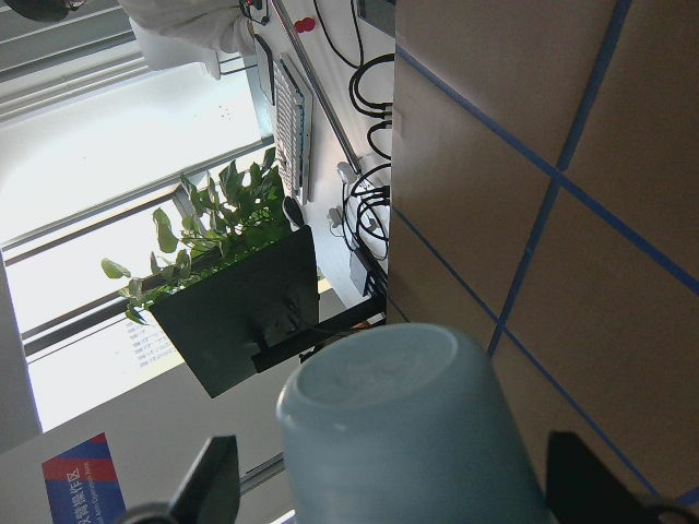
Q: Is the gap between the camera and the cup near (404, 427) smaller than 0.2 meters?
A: Yep
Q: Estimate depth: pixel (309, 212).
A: The depth is 142.2 centimeters.
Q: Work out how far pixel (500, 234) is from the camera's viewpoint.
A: It's roughly 52.4 centimeters from the lens.
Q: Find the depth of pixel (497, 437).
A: Close to 12.6 centimeters.
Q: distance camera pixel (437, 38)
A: 47.6 centimeters from the camera.
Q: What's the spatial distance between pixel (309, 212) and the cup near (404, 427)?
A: Close to 132.3 centimeters.
